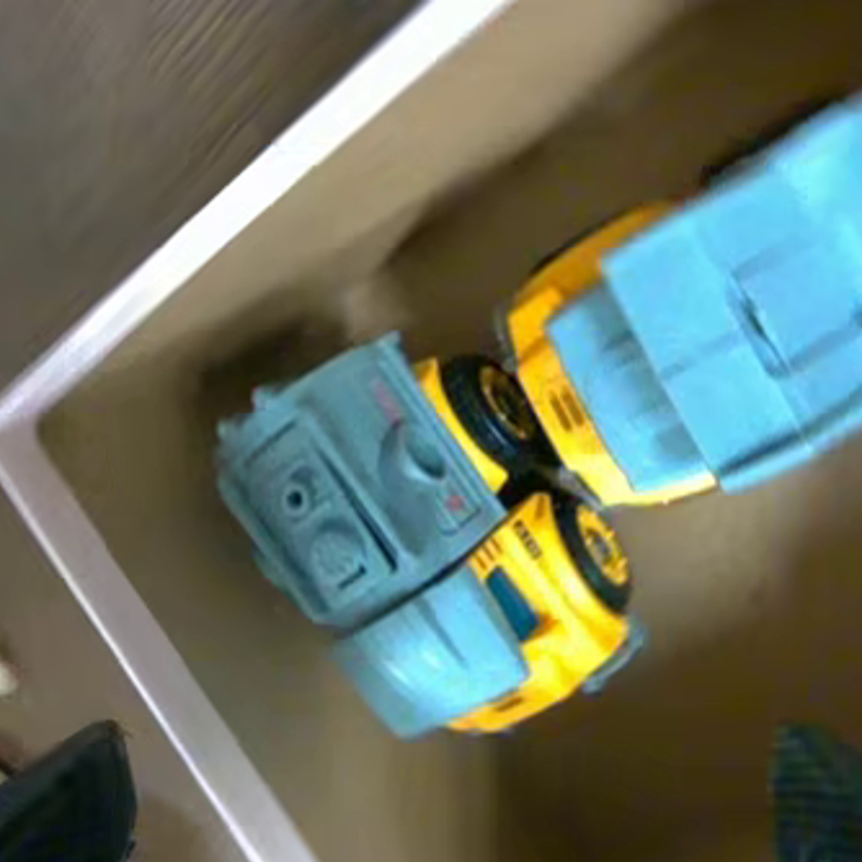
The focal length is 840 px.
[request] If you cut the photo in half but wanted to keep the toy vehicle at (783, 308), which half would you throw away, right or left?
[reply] left
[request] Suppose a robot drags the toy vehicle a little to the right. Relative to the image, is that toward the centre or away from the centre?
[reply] away from the centre
